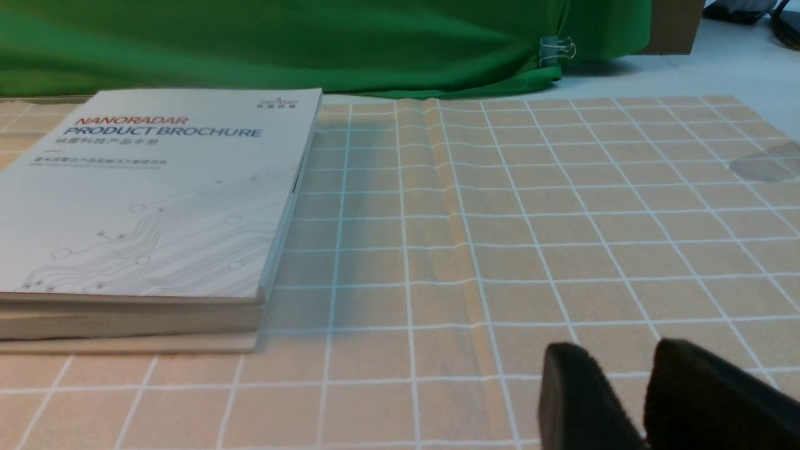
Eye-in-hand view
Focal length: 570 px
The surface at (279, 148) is 4.0 cm above the table.
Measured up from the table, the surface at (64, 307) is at 2.7 cm.
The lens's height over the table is 23.5 cm.
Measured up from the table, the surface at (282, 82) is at 1.7 cm.
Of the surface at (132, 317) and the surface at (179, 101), the surface at (179, 101) is higher.
